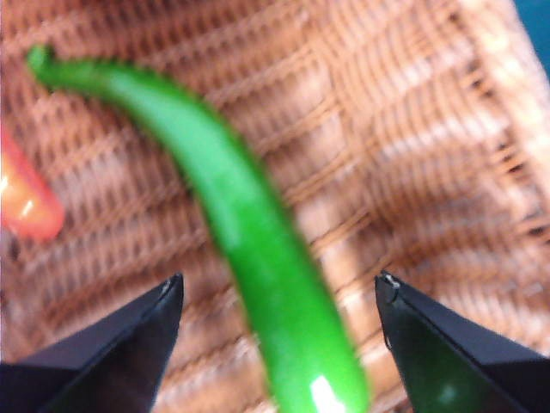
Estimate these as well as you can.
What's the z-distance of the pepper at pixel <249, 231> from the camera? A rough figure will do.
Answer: 121 millimetres
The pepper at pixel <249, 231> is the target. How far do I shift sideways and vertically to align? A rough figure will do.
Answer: left by 10 millimetres, then up by 22 millimetres
